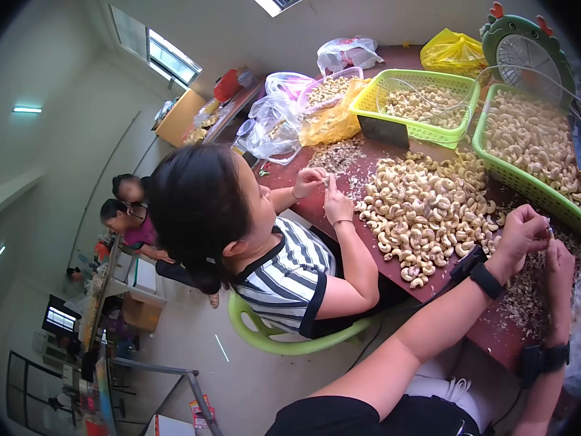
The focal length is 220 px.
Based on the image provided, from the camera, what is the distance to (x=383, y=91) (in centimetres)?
57.8

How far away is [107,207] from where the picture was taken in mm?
1197

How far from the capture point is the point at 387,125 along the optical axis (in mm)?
566

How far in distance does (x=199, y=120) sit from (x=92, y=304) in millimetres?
2641

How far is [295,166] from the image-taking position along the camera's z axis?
2.363ft

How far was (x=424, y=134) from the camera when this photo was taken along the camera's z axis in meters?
0.427

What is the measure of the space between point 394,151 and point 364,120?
134 millimetres

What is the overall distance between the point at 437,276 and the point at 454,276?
4.3 cm

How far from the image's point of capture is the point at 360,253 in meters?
0.400

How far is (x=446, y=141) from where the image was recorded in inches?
15.06

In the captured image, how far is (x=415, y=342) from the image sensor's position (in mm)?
244

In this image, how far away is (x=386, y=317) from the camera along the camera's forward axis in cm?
43.5

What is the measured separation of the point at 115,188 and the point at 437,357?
1.730 m

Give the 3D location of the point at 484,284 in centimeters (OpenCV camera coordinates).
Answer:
(27.0, 8.7, 21.1)

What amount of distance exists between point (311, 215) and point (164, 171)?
15.21 inches

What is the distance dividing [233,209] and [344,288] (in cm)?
24.3

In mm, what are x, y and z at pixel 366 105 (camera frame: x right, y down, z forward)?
(225, -331, 571)

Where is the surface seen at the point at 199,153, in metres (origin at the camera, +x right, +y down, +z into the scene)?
(-0.121, -0.087, 0.274)
